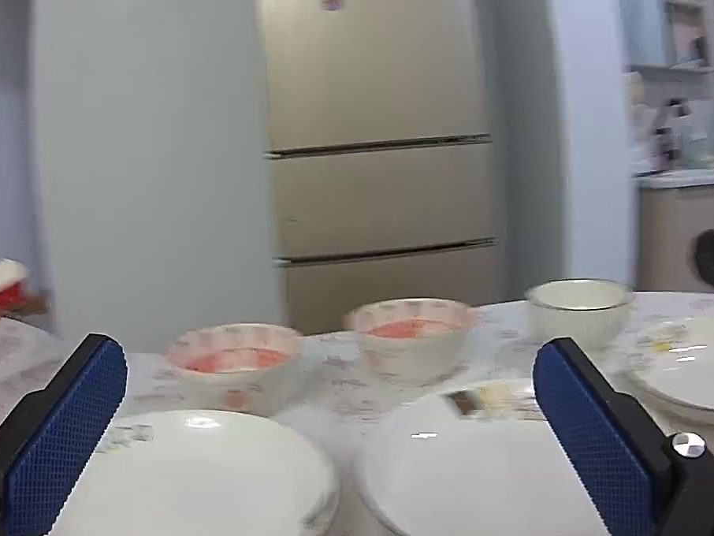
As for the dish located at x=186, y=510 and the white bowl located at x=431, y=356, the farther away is the white bowl.
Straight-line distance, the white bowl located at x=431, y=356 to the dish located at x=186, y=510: 23.6 centimetres.
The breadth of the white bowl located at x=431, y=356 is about 9.5 centimetres.
